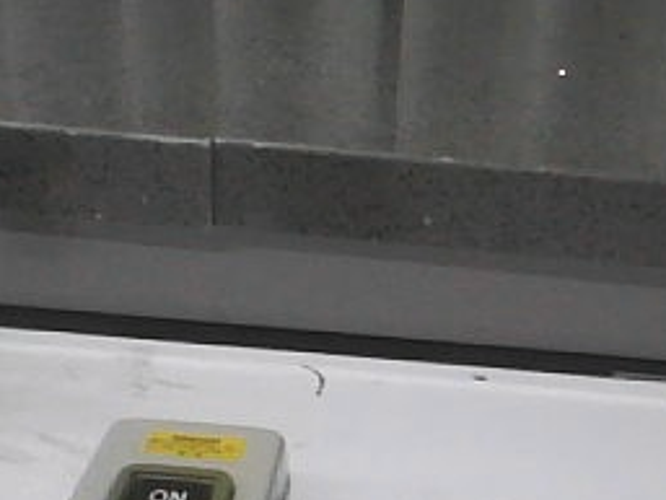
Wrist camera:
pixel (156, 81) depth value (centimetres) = 60.4
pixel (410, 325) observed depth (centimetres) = 56.6
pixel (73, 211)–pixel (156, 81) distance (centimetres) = 9.0
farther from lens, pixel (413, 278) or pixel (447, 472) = pixel (413, 278)
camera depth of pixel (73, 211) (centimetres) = 54.3
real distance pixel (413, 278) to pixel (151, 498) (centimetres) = 22.2
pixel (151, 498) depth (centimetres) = 35.9
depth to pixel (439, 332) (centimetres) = 56.7
